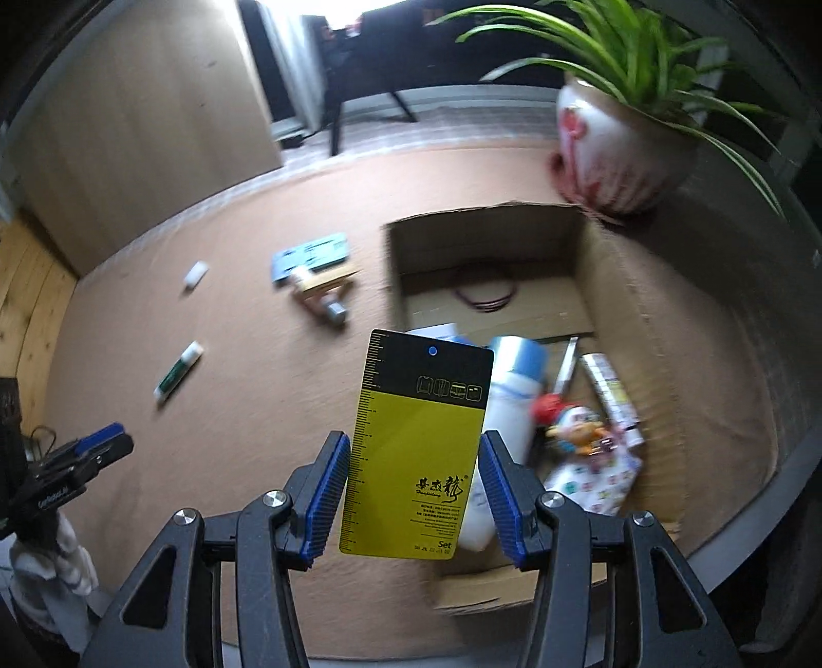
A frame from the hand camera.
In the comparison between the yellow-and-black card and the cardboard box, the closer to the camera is the yellow-and-black card.
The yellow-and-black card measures 4.6 cm across.
